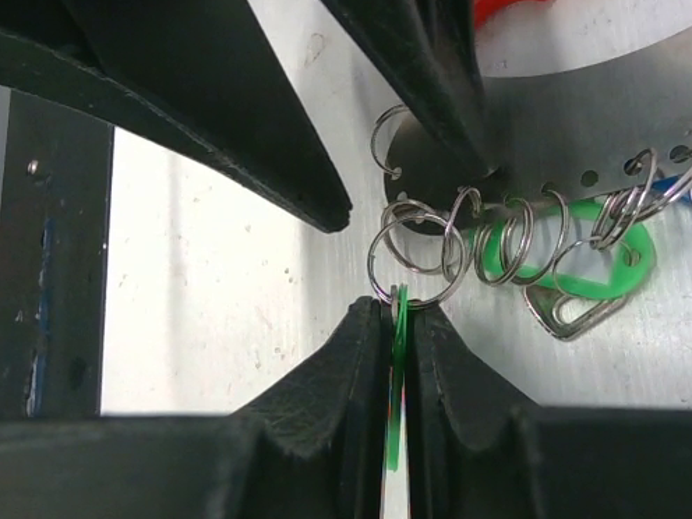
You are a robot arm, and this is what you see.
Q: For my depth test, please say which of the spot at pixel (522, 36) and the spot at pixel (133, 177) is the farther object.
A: the spot at pixel (133, 177)
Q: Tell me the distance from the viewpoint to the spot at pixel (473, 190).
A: around 160 millimetres
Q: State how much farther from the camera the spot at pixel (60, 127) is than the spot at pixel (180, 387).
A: around 110 millimetres
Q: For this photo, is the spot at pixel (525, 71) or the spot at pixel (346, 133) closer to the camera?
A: the spot at pixel (525, 71)
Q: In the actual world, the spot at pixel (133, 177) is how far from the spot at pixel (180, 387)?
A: around 109 millimetres
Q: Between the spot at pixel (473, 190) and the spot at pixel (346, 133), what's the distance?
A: around 61 millimetres
